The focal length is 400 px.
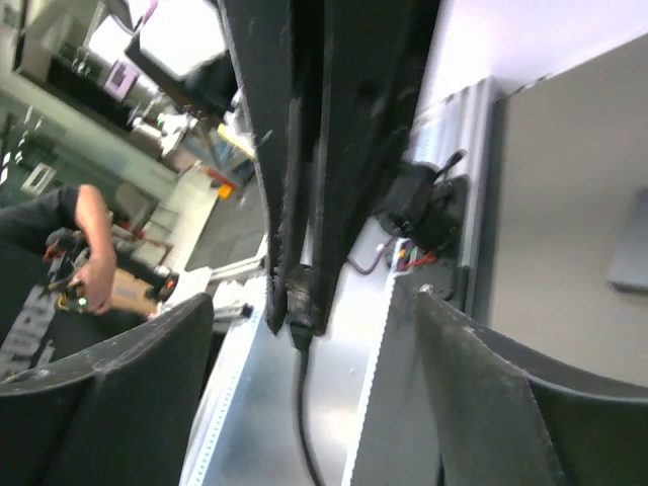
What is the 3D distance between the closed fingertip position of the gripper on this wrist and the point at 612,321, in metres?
0.343

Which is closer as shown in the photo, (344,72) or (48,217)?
(344,72)

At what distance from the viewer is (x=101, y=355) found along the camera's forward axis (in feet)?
0.278

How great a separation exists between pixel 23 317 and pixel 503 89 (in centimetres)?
108.4

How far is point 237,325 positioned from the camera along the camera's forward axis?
88.3cm

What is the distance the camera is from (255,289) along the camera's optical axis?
0.900 meters

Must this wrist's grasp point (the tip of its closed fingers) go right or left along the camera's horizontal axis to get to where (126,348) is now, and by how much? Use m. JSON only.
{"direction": "left", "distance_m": 0.041}

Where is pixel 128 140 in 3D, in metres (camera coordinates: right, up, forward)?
(-2.460, 1.334, 4.947)

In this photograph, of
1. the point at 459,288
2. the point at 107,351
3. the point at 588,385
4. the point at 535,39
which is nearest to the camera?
the point at 588,385

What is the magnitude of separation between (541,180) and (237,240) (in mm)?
2870

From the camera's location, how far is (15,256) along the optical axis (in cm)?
85.3

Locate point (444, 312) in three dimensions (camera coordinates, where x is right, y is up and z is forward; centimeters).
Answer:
(3.6, -1.9, 11.7)

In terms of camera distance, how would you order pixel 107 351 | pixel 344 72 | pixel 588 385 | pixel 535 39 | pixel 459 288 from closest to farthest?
pixel 588 385 → pixel 107 351 → pixel 344 72 → pixel 459 288 → pixel 535 39

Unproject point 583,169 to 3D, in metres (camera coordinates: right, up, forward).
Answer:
(0.300, 0.089, 0.453)

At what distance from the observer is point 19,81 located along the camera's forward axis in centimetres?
456.1

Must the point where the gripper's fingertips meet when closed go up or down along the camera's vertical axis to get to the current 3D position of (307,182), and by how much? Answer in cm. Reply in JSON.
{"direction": "up", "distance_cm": 4.0}

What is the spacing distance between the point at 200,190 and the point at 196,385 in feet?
15.479

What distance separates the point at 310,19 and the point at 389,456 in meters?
0.470

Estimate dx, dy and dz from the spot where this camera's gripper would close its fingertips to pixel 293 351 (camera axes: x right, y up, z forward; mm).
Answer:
(-50, -163, 541)

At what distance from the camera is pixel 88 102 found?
4.780 metres

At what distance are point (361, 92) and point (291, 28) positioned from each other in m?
0.026

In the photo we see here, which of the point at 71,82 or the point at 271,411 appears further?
the point at 71,82

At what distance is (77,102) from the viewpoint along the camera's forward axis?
475.8 cm

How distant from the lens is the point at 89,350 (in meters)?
0.089

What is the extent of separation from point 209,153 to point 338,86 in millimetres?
3569

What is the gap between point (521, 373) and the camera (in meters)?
0.075

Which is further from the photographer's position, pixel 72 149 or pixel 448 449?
pixel 72 149
